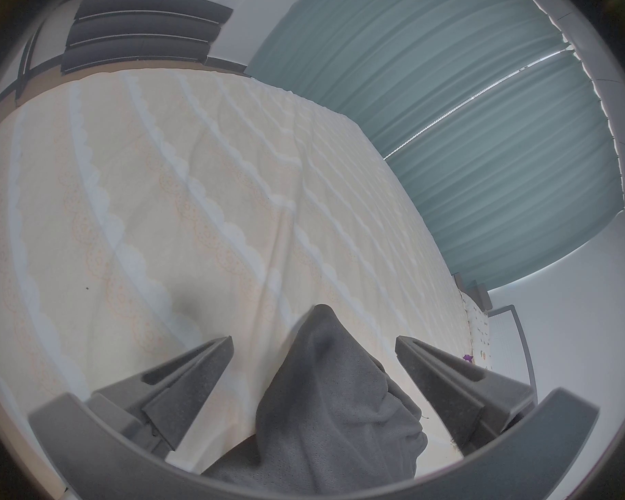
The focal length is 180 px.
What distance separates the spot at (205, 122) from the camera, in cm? 16.7 cm
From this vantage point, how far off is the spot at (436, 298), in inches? 21.4 in
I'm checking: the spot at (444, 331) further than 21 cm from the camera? yes
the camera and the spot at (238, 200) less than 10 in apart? yes
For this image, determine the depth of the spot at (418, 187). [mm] 1291 mm
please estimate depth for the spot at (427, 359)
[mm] 61 mm
